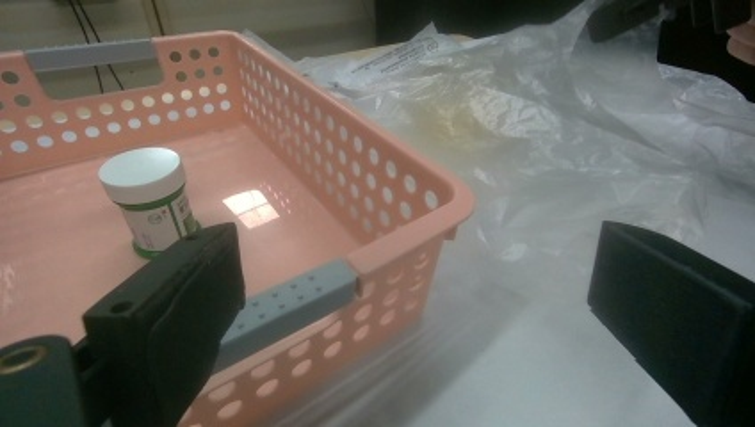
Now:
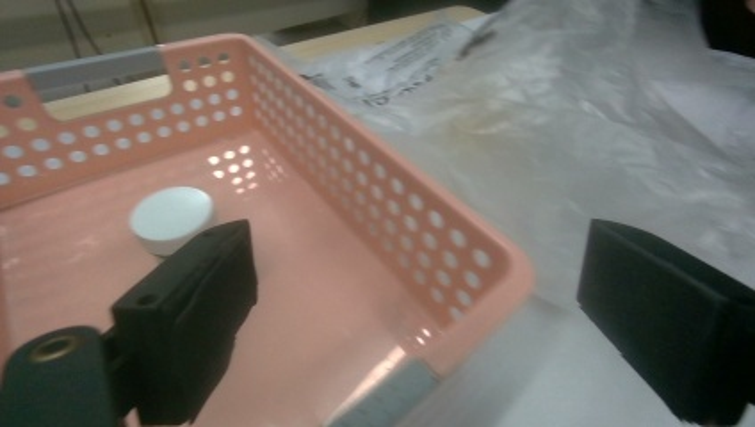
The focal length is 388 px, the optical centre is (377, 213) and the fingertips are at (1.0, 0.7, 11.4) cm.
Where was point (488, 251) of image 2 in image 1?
[436, 190]
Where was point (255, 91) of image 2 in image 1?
[243, 85]
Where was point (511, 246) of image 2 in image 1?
[455, 179]
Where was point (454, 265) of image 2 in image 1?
[409, 214]
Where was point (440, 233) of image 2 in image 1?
[396, 184]
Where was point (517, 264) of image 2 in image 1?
[458, 192]
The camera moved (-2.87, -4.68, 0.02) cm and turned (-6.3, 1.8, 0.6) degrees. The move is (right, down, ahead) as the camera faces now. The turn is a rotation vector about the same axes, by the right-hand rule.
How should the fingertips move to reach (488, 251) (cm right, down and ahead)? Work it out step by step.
In image 1: (436, 190)
Lens distortion: small
With the camera's turn undone = (436, 190) rotated by (6.3, -1.8, -0.6) degrees = (424, 146)
Disparity in y = 146 - 251 = -105 px
Pixels from centre = 146 - 213 = -67 px
Depth = (focal length × move down - pixels from centre × move ahead) / disparity = (388 × (-4.68) - (-67) × 0.02) / (-105) = (-1815.84 - (-1.34)) / (-105) = -1814.5 / (-105) = 17.3 cm
Right of the camera = (x - centre x) × depth / focal length = (488 - 377) × 17.3 / 388 = 4.9 cm
Down from the camera = (y - centre y) × depth / focal length = (251 - 213) × 17.3 / 388 = 1.7 cm
Offset = (right, down, depth) - fingertips = (4.9, 1.7, 17.3) - (1.0, 0.7, 11.4) = (3.9, 1.0, 5.9) cm
Between the fingers? no
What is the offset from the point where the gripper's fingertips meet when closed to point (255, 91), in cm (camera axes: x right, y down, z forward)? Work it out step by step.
In image 1: (243, 85)
Lens distortion: small
With the camera's turn undone = (243, 85) rotated by (6.3, -1.8, -0.6) degrees = (221, 35)
Disparity in y = 35 - 91 = -56 px
Pixels from centre = 35 - 213 = -178 px
Depth = (focal length × move down - pixels from centre × move ahead) / disparity = (388 × (-4.68) - (-178) × 0.02) / (-56) = (-1815.84 - (-3.56)) / (-56) = -1812.28 / (-56) = 32.4 cm
Right of the camera = (x - centre x) × depth / focal length = (255 - 377) × 32.4 / 388 = -10.2 cm
Down from the camera = (y - centre y) × depth / focal length = (91 - 213) × 32.4 / 388 = -10.2 cm
Offset = (right, down, depth) - fingertips = (-10.2, -10.2, 32.4) - (1.0, 0.7, 11.4) = (-11.2, -10.9, 21.0) cm
Between the fingers? no
